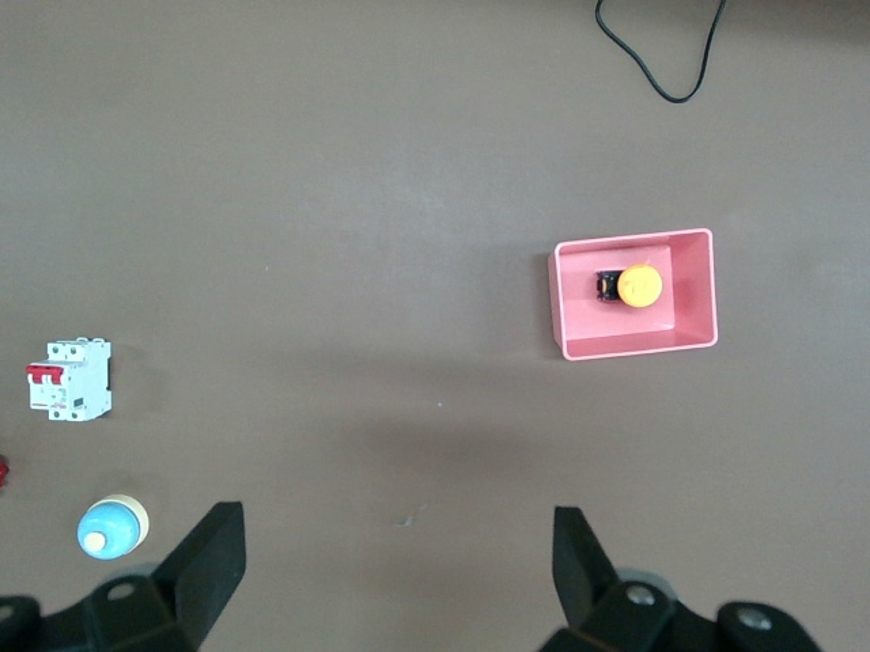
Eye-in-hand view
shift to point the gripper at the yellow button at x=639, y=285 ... Right: 7.6in, up: 2.4in
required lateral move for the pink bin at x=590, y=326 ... Right
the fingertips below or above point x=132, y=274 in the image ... Below
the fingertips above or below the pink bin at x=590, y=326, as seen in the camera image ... Below
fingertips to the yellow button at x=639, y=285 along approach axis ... 12.3in
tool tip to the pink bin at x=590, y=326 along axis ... 15.3in
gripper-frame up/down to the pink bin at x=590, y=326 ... Up: 0.6in
